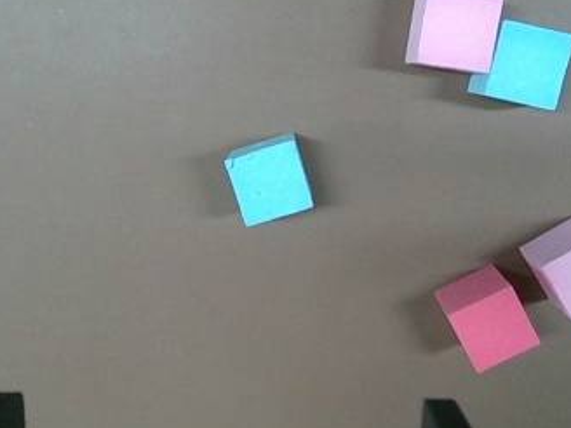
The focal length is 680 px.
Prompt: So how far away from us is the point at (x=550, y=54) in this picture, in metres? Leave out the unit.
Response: 0.532

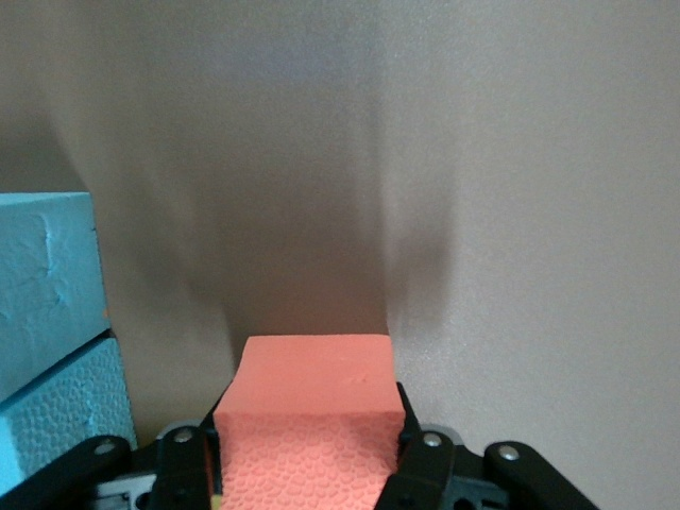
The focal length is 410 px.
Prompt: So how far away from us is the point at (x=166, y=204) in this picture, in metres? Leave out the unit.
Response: 0.164

